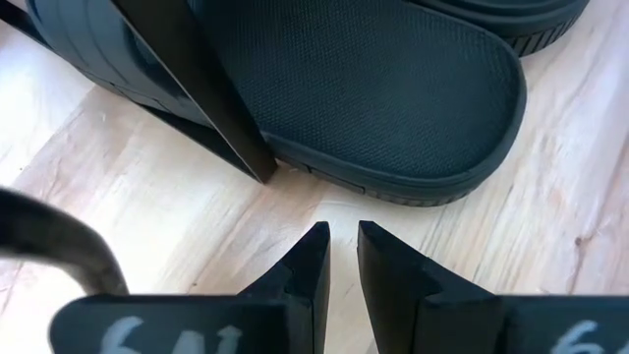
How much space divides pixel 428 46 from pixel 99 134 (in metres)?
0.157

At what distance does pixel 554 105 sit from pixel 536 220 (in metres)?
0.054

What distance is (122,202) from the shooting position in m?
0.143

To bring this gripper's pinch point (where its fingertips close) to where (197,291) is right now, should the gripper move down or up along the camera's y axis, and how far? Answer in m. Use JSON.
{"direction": "down", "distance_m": 0.026}

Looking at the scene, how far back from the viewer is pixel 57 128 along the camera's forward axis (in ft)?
0.516

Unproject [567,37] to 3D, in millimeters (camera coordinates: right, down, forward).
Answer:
(119, -68, 150)

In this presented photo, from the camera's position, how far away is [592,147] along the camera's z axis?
13.3cm

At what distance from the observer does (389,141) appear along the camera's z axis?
117 mm

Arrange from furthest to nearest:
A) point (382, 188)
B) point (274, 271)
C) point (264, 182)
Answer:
point (264, 182), point (382, 188), point (274, 271)

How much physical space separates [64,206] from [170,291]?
0.067 m

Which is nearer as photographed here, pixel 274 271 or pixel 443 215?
pixel 274 271

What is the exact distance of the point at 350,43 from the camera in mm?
133

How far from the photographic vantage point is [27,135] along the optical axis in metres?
0.158

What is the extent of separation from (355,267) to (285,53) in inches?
3.64

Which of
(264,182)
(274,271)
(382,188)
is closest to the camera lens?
(274,271)

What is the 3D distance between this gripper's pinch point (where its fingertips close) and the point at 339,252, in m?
0.022

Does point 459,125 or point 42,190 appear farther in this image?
point 42,190

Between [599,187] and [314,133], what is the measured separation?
4.63 inches

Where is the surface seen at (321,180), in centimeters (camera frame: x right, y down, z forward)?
(0.2, 0.0, 13.8)

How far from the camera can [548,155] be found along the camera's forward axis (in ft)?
0.437

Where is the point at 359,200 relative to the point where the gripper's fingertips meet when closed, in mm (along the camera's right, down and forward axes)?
(8, -11, 25)

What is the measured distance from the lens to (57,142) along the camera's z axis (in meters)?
0.155

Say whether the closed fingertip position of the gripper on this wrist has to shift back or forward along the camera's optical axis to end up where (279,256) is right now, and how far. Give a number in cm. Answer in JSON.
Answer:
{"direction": "forward", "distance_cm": 2.0}

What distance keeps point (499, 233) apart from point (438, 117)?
53 mm

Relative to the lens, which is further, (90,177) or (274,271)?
(90,177)

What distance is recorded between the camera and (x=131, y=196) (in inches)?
5.64

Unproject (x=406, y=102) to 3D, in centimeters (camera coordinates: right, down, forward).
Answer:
(3.5, -3.0, 12.2)
